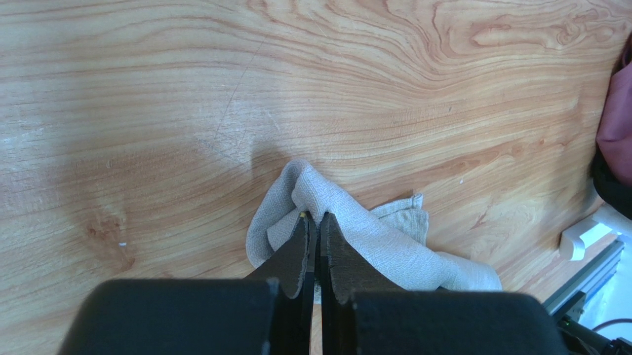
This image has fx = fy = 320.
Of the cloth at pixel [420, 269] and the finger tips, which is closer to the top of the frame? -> the finger tips
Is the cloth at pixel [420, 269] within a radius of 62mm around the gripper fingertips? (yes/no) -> no
